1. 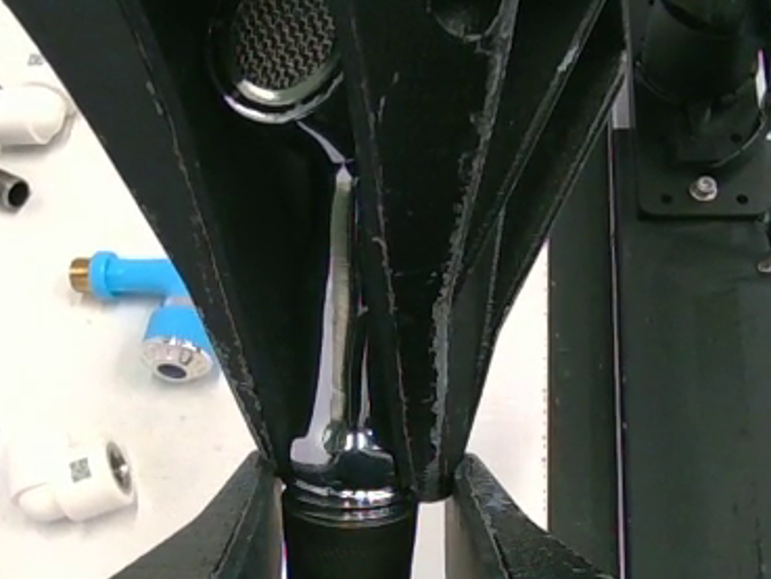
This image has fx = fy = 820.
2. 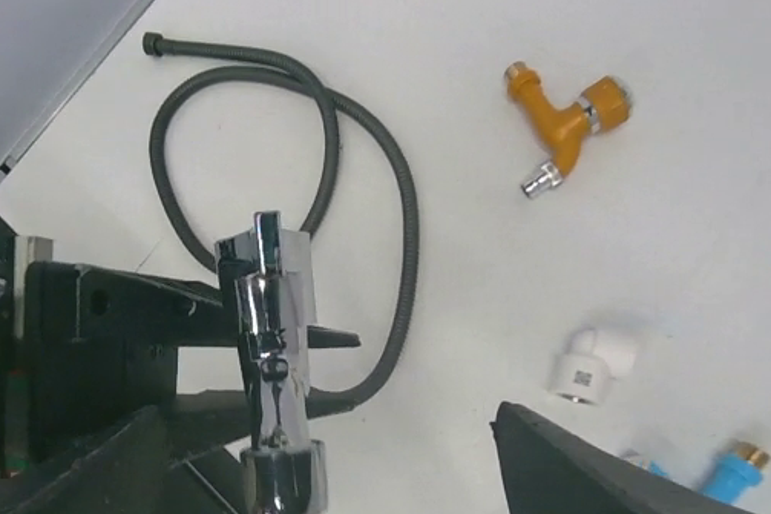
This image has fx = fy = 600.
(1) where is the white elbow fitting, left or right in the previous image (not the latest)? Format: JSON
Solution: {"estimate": "left"}
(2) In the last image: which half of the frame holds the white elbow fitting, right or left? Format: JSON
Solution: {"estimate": "right"}
